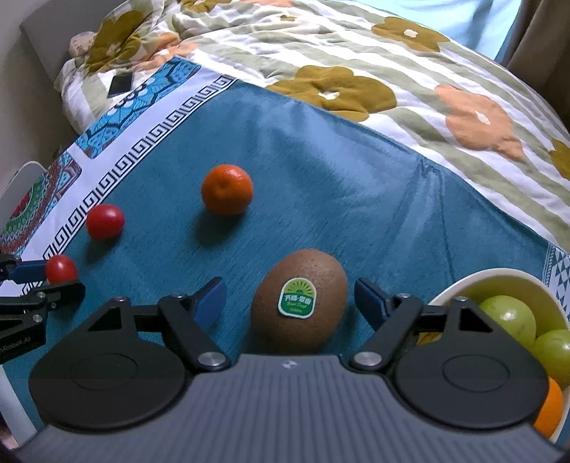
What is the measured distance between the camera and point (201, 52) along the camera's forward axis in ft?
2.285

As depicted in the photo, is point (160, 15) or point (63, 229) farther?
point (160, 15)

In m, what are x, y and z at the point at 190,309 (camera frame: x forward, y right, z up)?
(0.098, -0.040, -0.037)

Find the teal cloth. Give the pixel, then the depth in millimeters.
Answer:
(321, 178), 208 millimeters

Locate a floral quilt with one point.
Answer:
(392, 53)

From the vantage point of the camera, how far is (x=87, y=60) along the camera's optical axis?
655 millimetres

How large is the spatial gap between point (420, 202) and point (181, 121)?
0.788 ft

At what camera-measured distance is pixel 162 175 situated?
0.215 metres

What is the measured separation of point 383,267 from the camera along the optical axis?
0.173 metres

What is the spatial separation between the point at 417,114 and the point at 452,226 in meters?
0.433

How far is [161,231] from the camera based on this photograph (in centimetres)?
19.0

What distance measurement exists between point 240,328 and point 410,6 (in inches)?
57.88

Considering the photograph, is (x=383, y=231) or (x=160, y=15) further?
(x=160, y=15)

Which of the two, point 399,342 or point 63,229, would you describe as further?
point 63,229

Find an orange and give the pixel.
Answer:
(550, 410)

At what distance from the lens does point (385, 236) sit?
0.183m

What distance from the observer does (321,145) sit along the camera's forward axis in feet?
0.738

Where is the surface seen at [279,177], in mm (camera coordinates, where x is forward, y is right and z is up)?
(210, -7, 33)

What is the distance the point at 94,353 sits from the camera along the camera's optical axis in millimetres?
48

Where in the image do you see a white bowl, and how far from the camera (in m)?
[499,281], 0.130 m

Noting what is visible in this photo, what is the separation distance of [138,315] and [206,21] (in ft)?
3.469

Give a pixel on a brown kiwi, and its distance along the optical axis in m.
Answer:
[299, 299], 0.129 m
